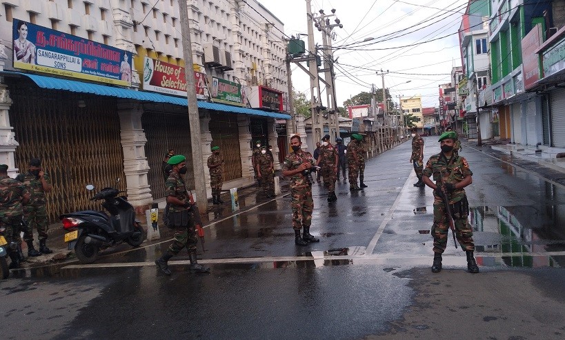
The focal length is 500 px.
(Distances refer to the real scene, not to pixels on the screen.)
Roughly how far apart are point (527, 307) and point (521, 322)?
41 centimetres

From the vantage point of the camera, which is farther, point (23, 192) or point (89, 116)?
point (89, 116)

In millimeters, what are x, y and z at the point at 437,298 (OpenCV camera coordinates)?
(1615, 1335, 5195)

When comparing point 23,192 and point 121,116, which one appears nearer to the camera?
point 23,192

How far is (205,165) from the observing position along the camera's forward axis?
2017 centimetres

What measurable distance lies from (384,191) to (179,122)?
8.86 meters

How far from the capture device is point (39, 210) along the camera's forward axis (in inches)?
362

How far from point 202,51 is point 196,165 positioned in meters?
9.08

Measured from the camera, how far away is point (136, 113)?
15.3m

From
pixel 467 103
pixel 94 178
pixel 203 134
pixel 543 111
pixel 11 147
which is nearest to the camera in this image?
pixel 11 147

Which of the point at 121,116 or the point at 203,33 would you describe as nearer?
the point at 121,116

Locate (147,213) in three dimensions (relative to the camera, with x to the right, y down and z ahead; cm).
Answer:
(-273, 88, 1013)

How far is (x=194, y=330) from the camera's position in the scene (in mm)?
4777

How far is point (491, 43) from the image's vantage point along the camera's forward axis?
3612cm

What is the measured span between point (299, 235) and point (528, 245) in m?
3.46

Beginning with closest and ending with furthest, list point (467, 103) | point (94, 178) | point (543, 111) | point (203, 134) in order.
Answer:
point (94, 178)
point (203, 134)
point (543, 111)
point (467, 103)

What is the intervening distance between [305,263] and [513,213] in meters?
5.08

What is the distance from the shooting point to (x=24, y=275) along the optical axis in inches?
308

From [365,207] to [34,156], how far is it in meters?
7.97

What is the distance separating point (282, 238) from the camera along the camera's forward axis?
30.0ft

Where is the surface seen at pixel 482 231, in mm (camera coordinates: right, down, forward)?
(3337, 1024, 8328)

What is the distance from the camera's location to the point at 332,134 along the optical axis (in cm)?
3206

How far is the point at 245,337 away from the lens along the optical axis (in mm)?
4520
